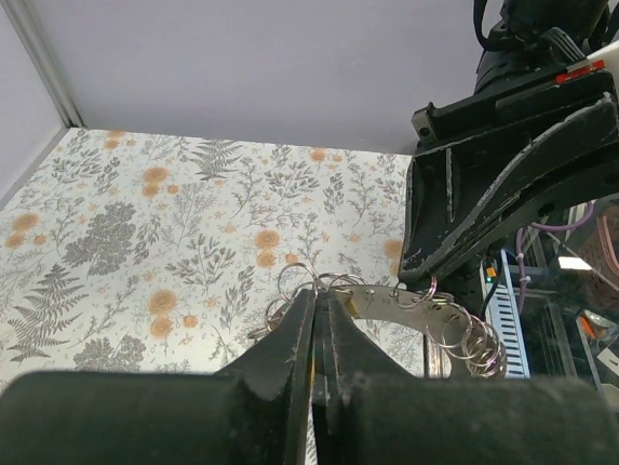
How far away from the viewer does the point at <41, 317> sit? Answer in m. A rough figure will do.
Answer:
~0.58 metres
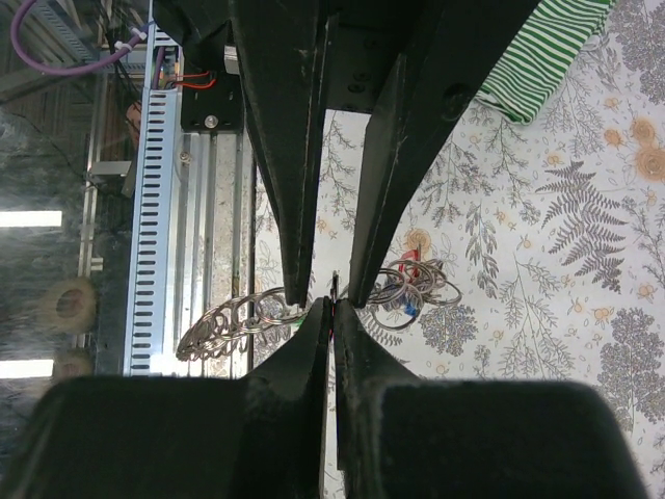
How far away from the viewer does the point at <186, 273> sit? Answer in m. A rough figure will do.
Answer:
~0.44 metres
